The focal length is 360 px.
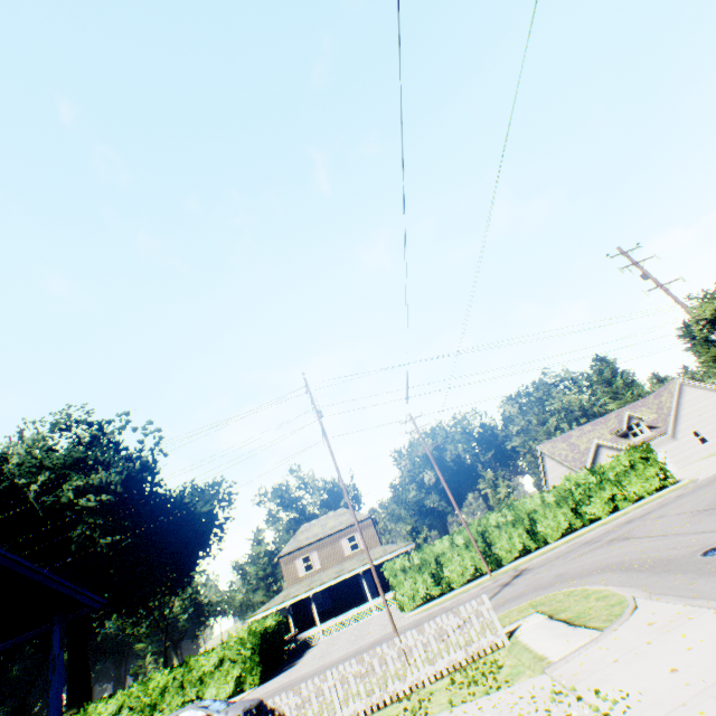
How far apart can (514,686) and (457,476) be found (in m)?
77.1

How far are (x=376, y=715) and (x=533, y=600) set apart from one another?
22.7ft

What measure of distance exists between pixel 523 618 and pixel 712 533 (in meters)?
6.76

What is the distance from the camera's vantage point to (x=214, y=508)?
164 ft

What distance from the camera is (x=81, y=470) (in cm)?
4578

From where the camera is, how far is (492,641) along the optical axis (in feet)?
33.6

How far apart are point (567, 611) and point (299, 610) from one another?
32132 mm

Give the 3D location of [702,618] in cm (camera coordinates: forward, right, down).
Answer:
(686, 659, 498)

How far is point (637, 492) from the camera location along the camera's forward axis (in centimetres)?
2572

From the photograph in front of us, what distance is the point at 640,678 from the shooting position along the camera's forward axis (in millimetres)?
5918

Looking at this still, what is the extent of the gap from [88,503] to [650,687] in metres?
56.2

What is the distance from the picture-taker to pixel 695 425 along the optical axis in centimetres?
3744

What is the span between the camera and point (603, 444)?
123 feet

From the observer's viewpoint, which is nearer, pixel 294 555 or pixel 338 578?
pixel 338 578

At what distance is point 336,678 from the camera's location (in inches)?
400

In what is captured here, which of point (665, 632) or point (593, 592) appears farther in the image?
point (593, 592)

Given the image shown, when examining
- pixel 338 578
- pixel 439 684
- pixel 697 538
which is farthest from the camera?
pixel 338 578

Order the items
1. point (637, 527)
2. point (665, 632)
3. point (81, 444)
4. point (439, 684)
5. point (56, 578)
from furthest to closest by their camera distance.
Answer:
point (81, 444)
point (637, 527)
point (439, 684)
point (56, 578)
point (665, 632)

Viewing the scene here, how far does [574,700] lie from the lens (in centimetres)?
617

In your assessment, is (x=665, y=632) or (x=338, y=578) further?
(x=338, y=578)

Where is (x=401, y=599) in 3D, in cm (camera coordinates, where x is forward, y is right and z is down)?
(2402, 289, 1617)

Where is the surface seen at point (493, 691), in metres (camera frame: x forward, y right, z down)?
(7.77, 2.95, 7.24)

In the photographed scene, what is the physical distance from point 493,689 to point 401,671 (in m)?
3.23
